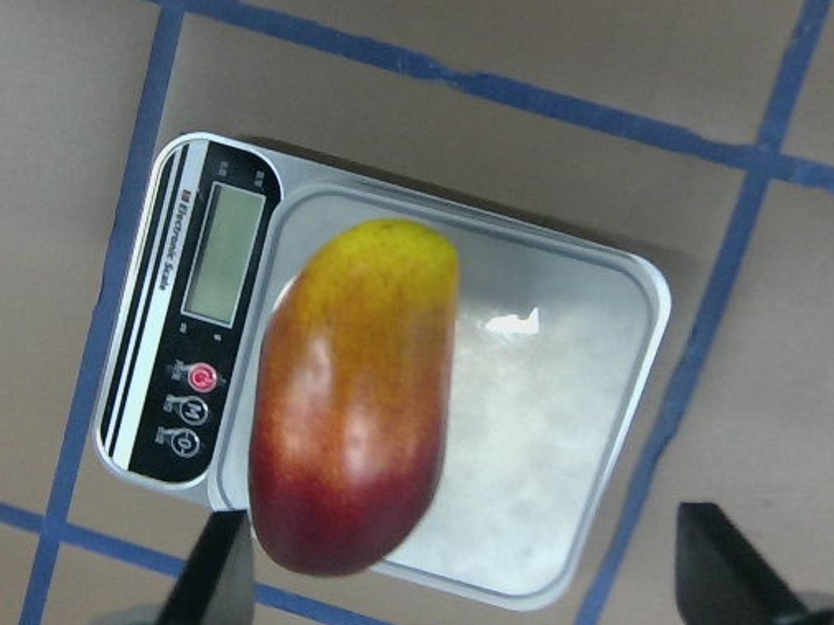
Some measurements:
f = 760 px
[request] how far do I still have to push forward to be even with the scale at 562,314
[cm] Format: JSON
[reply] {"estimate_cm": 11.9}
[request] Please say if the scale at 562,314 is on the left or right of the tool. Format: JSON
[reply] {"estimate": "right"}
